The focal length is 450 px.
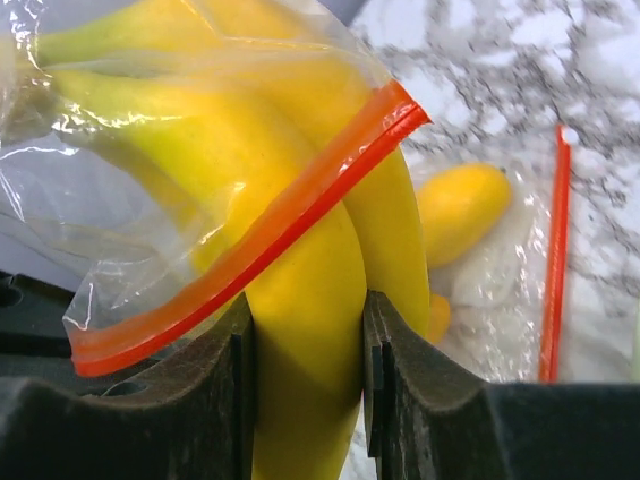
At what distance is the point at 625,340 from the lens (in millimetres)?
287

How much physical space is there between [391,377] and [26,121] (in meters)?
0.127

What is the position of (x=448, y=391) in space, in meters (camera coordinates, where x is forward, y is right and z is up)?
(0.067, 0.020, -0.023)

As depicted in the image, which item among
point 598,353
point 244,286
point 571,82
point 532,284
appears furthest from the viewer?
point 571,82

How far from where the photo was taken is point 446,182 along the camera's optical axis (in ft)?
1.177

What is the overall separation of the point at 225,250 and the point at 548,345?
28.0 cm

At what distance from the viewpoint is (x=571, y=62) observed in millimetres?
373

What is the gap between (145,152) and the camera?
0.124m

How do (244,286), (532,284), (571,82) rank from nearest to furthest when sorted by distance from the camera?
1. (244,286)
2. (532,284)
3. (571,82)

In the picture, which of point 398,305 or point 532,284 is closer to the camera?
point 398,305

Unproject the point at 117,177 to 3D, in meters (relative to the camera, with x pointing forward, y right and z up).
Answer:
(0.134, -0.060, 0.019)

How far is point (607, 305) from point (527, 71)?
8.72 inches

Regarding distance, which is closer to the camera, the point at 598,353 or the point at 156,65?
the point at 156,65

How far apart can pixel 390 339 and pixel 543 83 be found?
37.4 centimetres

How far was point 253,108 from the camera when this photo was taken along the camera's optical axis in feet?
0.380

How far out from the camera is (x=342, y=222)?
0.118 metres

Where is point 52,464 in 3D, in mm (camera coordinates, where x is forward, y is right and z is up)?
(40, -24, -20)

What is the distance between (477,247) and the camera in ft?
1.232

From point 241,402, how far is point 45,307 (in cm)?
9.3

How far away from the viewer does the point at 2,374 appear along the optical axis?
0.456 feet

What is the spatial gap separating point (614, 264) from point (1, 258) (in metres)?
0.685

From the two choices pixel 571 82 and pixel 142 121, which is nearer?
pixel 142 121

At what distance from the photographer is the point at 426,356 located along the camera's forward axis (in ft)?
0.290
